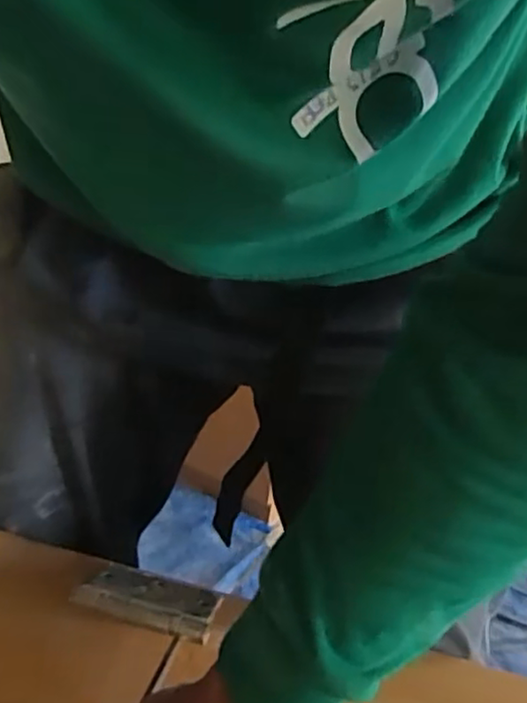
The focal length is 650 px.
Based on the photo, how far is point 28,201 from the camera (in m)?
0.47

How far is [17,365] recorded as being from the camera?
1.582 feet

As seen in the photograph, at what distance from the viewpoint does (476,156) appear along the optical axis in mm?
410

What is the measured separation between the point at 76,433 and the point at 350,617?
0.30m

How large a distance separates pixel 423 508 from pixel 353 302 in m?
0.21

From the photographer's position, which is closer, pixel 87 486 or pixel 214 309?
pixel 214 309

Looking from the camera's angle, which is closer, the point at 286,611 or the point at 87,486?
the point at 286,611

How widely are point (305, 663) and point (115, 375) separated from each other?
29.0cm

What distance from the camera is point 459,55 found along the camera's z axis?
29.0 cm

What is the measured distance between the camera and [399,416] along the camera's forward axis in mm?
257

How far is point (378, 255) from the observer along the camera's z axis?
0.41 meters

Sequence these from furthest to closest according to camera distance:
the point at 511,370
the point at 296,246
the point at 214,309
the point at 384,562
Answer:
the point at 214,309, the point at 296,246, the point at 384,562, the point at 511,370

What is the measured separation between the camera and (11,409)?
0.49 metres

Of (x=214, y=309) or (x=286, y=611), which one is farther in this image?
(x=214, y=309)

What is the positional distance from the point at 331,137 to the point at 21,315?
280mm

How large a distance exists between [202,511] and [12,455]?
0.94 meters

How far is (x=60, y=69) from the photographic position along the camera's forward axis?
0.716ft

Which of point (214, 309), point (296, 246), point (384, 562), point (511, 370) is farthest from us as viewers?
point (214, 309)

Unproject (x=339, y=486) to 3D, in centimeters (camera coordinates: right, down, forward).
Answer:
(3.2, 5.6, 26.6)

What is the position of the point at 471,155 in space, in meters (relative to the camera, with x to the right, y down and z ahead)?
(0.129, -0.121, 0.409)

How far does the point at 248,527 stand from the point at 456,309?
3.897 feet

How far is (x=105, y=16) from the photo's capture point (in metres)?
0.20

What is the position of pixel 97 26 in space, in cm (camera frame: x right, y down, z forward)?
(-4.9, -9.6, 20.0)
